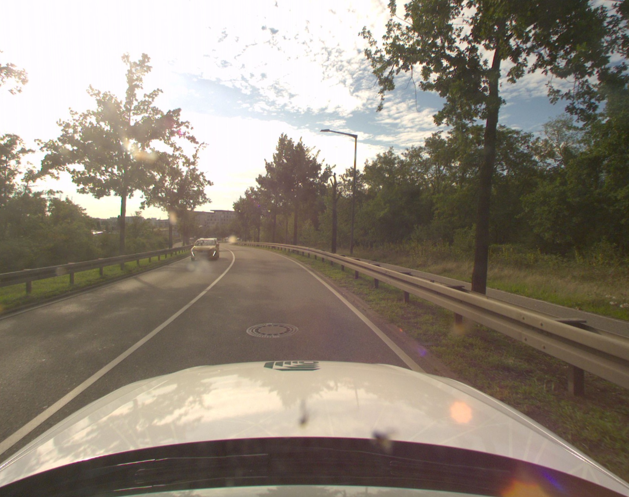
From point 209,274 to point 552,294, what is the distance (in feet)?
36.6

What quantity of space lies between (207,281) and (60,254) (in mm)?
10151

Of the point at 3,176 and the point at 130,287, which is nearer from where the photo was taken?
the point at 130,287

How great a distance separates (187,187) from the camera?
26.9m

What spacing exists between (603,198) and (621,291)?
13.1 meters

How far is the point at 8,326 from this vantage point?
19.0 ft

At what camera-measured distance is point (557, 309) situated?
23.9 feet

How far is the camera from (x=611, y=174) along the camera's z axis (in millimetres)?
18877

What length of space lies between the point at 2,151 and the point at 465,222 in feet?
101

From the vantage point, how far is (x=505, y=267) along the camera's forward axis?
13.6 m

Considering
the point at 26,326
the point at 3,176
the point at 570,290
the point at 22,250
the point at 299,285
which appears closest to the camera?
the point at 26,326

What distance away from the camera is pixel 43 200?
16.7 metres

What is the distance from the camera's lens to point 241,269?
15.6 meters

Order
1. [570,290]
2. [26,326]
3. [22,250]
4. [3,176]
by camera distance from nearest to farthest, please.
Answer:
[26,326] → [570,290] → [22,250] → [3,176]

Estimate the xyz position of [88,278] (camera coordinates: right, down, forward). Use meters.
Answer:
(-8.20, 1.07, 11.48)

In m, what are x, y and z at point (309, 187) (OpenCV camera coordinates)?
(-0.64, -5.29, 29.14)

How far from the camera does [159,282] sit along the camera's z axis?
11315 mm

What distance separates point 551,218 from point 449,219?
10.9 m

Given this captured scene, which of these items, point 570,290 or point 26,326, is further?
point 570,290

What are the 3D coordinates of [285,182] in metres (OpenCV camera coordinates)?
(-2.49, -5.20, 26.45)

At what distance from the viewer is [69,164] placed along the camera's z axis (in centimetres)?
1414

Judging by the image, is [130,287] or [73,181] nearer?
[130,287]

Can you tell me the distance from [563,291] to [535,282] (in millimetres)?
1239
